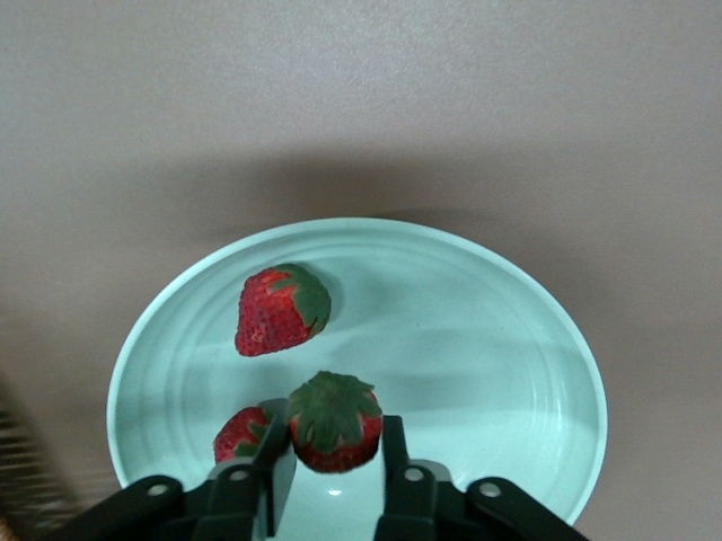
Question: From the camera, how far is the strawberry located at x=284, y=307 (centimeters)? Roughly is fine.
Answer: 15 centimeters

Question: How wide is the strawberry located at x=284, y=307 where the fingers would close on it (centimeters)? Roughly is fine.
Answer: 3 centimeters

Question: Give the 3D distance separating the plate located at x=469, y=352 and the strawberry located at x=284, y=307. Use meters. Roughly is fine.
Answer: 0.08 meters

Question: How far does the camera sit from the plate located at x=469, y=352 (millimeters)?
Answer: 183 millimeters

